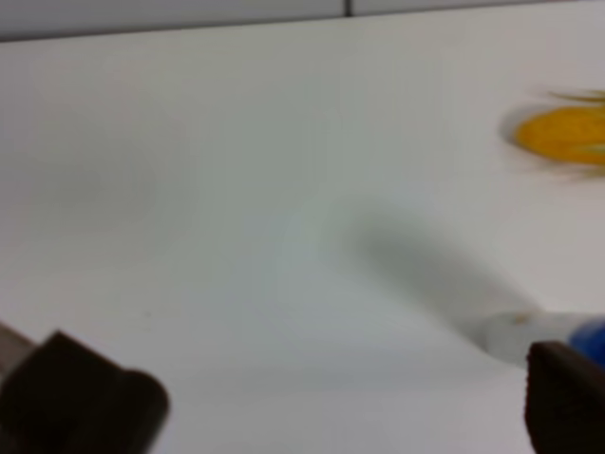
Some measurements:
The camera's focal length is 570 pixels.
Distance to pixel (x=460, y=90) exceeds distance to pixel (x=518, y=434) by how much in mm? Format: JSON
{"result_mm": 61}
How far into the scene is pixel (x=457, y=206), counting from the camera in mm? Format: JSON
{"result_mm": 384}
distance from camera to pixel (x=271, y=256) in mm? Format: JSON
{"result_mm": 380}
